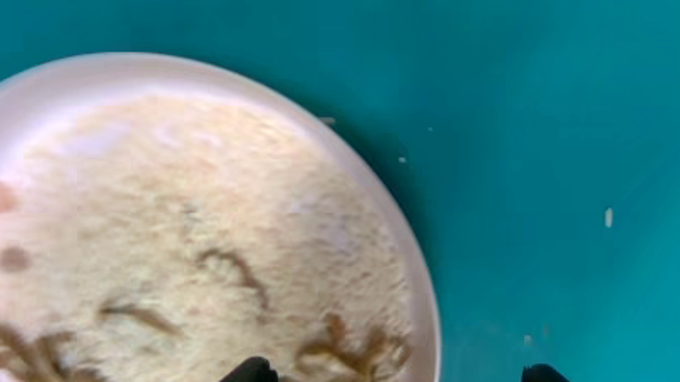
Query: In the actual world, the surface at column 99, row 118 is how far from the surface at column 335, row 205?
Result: 7.9 centimetres
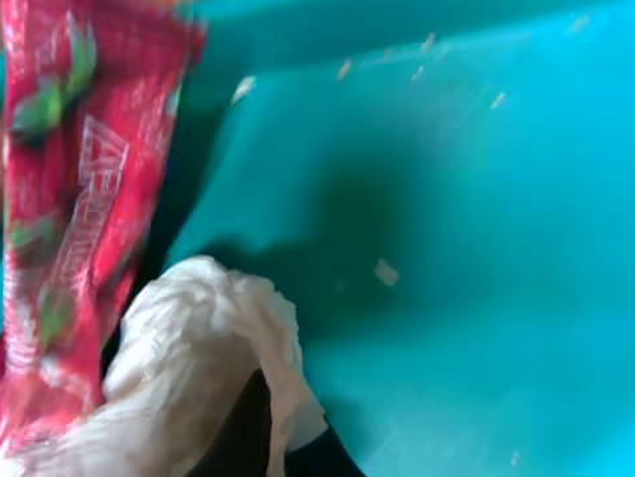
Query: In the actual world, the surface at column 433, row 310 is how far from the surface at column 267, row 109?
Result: 6.6 centimetres
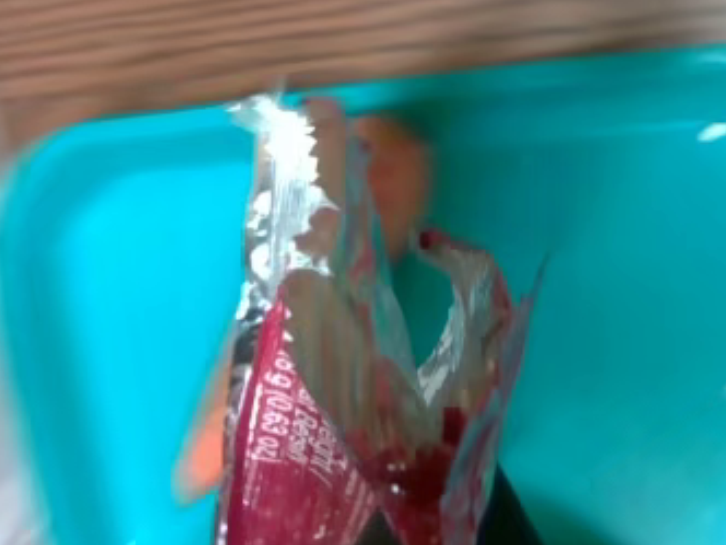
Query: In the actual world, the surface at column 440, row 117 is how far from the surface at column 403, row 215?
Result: 2.5 centimetres
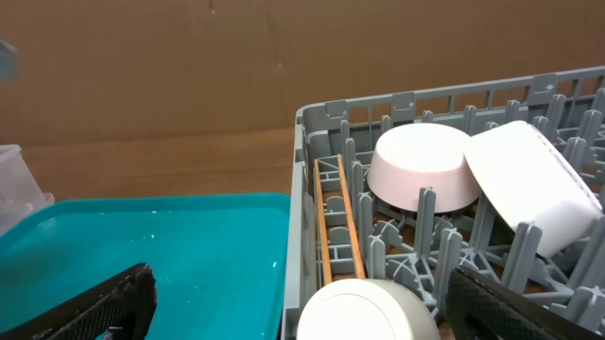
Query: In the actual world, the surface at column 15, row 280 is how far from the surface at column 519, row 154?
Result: 53.6 centimetres
